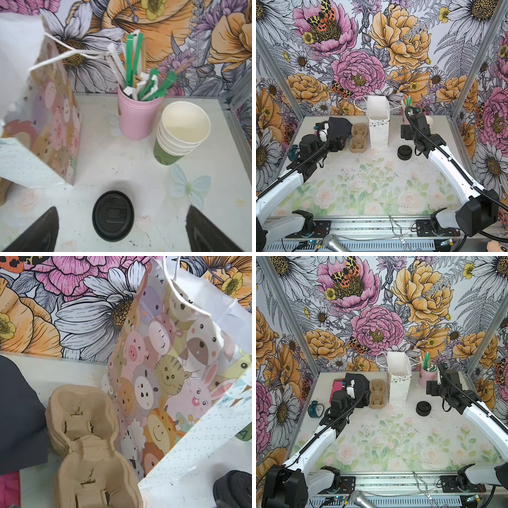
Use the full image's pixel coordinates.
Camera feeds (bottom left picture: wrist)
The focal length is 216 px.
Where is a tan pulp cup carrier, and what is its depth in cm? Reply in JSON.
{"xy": [96, 496], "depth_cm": 30.4}
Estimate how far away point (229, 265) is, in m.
0.490
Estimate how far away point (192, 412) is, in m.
0.243
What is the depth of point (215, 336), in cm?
20.9
